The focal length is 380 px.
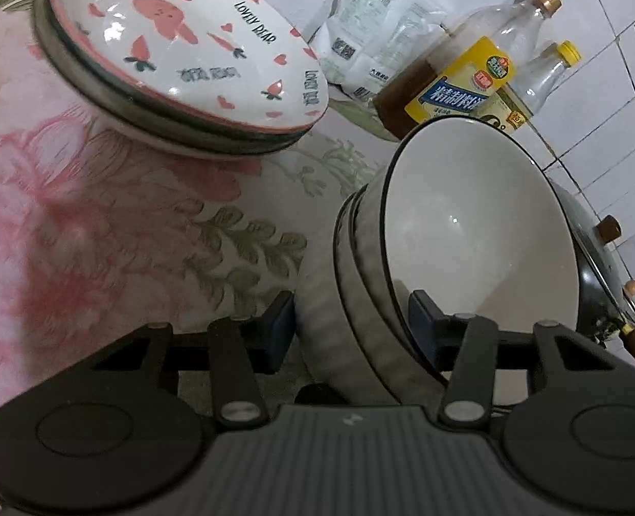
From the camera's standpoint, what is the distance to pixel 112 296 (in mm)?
135

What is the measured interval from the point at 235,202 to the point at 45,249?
0.108m

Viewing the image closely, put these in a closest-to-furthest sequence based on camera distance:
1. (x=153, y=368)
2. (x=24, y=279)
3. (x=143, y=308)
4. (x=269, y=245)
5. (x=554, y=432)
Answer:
(x=554, y=432) < (x=153, y=368) < (x=24, y=279) < (x=143, y=308) < (x=269, y=245)

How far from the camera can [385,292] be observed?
0.115 meters

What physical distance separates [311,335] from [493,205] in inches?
4.65

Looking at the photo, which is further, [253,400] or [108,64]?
[108,64]

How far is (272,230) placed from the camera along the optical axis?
8.43 inches

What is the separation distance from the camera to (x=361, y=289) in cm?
12.2

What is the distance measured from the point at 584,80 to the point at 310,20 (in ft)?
1.387

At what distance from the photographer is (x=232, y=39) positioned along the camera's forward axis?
0.252 m

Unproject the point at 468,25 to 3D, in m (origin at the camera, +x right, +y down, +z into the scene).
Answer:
(0.172, -0.266, 0.356)

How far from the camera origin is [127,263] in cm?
14.7

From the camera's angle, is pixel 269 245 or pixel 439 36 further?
pixel 439 36

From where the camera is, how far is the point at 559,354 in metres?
0.074

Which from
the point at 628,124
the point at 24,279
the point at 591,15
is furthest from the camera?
the point at 628,124

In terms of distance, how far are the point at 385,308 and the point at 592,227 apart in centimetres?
54.5

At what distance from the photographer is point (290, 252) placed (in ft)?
0.702

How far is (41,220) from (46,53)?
0.242 feet

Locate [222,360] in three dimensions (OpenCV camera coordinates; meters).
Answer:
(-0.022, 0.024, 0.084)

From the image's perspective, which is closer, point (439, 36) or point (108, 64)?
point (108, 64)

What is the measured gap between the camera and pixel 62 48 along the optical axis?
0.118 metres

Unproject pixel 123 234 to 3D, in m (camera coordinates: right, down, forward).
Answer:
(-0.085, -0.008, 0.151)
